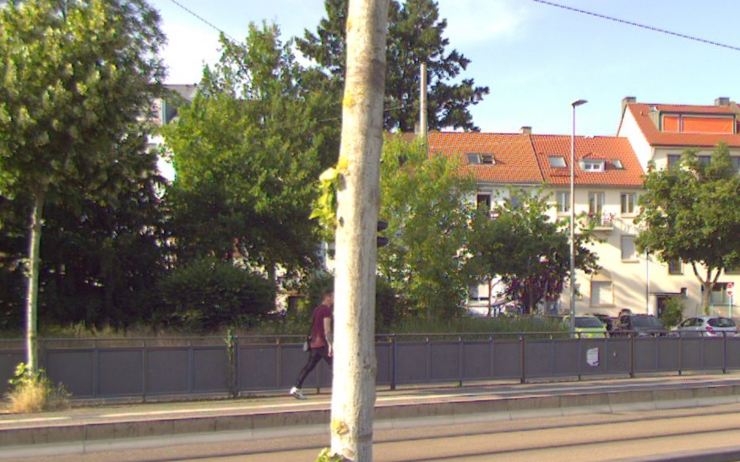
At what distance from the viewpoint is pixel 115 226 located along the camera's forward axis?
91.9 feet

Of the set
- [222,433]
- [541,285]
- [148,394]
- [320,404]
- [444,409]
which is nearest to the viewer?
[222,433]

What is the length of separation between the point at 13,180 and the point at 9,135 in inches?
49.3

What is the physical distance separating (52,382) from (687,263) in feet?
171

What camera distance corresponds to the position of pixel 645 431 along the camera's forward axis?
34.2 feet

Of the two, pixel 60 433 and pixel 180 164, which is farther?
pixel 180 164

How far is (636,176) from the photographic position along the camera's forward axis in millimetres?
47870

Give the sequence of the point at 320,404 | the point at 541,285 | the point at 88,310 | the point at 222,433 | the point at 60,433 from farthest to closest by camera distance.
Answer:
1. the point at 541,285
2. the point at 88,310
3. the point at 320,404
4. the point at 222,433
5. the point at 60,433

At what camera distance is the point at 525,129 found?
204ft

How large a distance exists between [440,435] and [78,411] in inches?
176

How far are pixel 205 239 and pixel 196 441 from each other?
19074 mm

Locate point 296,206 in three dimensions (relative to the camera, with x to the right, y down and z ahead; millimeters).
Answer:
(-181, -56, 2109)

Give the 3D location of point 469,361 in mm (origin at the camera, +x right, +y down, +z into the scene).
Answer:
(1891, 2370, 15534)

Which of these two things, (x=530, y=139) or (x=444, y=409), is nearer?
(x=444, y=409)

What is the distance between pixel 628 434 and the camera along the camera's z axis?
10.2m

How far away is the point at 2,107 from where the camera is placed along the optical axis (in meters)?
11.7

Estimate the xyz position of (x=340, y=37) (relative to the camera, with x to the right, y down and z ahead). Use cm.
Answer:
(-7, -46, 214)

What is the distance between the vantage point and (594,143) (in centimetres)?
6075

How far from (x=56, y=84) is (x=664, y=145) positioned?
52251 millimetres

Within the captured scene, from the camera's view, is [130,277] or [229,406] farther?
[130,277]

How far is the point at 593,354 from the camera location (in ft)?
55.4

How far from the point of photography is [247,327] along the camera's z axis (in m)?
23.6

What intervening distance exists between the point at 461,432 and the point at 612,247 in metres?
48.9
